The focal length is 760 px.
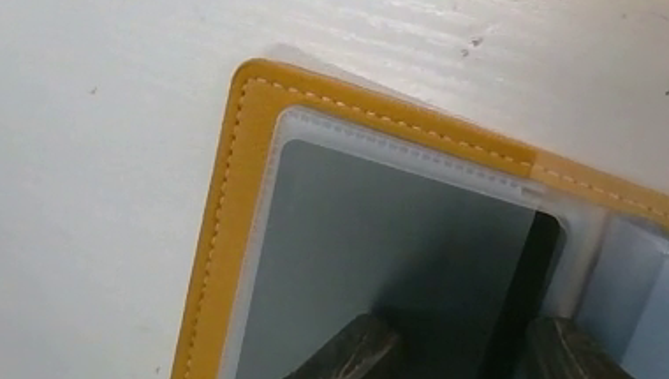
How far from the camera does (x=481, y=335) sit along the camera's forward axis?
149 mm

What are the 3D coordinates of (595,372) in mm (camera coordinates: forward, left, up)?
(104, -38, -26)

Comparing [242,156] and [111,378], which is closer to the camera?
[242,156]

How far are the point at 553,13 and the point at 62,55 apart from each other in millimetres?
101

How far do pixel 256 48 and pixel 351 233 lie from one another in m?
0.041

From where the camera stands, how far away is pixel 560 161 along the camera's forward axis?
0.140m

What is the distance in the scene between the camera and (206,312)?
17.2 centimetres

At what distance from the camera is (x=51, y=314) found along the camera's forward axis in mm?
188

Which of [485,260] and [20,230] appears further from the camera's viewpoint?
[20,230]

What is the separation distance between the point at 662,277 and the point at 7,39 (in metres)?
0.142

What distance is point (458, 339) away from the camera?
15.0cm

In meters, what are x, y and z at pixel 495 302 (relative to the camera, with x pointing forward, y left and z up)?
(0.146, -0.032, -0.022)

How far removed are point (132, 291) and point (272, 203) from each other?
44 mm

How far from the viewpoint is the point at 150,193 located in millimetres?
172

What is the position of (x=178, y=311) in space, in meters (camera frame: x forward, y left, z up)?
(0.176, 0.034, -0.027)

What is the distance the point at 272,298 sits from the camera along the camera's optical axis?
0.162m

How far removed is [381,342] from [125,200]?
7.2 cm

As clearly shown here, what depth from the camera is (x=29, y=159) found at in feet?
0.590

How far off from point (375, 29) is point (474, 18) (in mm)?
19

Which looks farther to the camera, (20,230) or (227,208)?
(20,230)

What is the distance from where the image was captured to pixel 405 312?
0.153m
